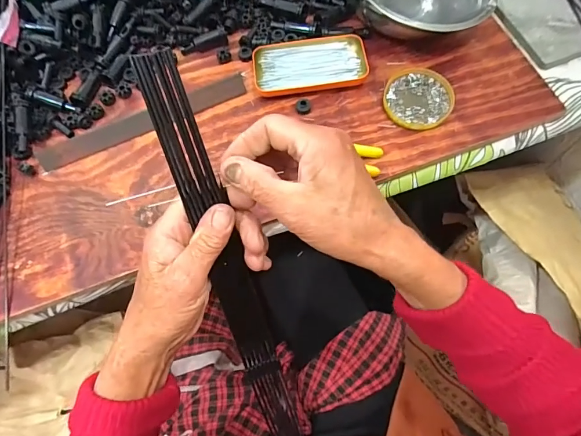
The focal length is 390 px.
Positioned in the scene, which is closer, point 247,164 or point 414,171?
point 247,164

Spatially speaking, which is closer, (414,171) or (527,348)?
(527,348)

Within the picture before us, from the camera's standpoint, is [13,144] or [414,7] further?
[414,7]

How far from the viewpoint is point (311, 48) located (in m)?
0.518

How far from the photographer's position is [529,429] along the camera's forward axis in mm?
265

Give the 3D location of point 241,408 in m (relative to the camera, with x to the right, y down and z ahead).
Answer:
(-0.063, 0.247, 0.499)

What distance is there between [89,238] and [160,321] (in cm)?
23.1

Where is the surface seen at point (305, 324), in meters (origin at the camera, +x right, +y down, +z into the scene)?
(0.024, 0.165, 0.592)

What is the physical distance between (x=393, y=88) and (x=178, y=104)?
342mm

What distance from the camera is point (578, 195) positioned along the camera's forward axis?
0.799 meters

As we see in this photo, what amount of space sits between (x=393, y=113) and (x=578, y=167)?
56.4 cm

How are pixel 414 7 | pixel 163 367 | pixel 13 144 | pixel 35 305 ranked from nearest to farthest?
pixel 163 367 < pixel 35 305 < pixel 13 144 < pixel 414 7

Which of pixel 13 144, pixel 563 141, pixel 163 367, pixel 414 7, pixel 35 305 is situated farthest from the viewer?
pixel 563 141

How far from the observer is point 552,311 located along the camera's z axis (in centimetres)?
61.4

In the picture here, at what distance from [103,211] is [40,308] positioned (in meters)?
0.122

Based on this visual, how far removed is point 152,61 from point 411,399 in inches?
18.12

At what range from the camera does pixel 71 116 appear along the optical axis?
1.604 feet

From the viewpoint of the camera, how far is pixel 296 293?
1.939 feet

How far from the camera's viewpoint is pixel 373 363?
491 mm

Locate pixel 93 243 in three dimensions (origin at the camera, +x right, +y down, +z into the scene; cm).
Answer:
(-22.4, 2.9, 43.6)

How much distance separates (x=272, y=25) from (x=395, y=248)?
0.425 metres

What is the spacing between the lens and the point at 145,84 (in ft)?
0.739

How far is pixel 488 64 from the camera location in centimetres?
51.5
